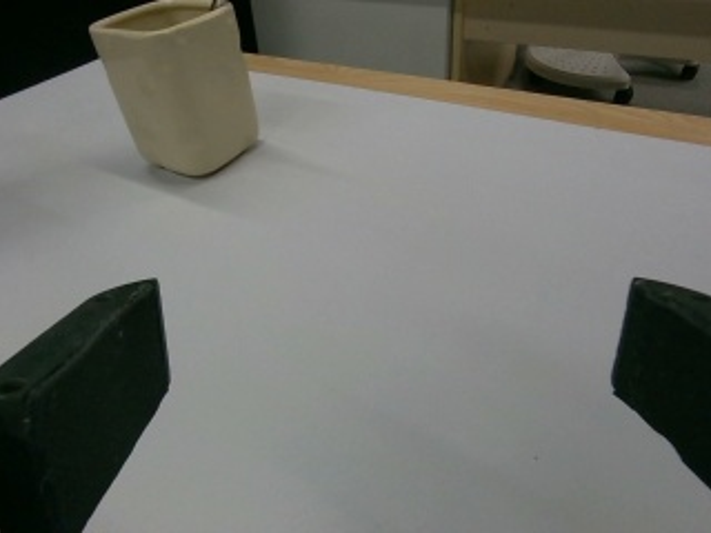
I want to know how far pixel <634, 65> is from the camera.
It's roughly 195.5 cm from the lens.
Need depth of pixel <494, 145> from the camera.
About 36.8 cm from the camera.
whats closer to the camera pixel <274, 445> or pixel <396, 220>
Pixel <274, 445> is in front.
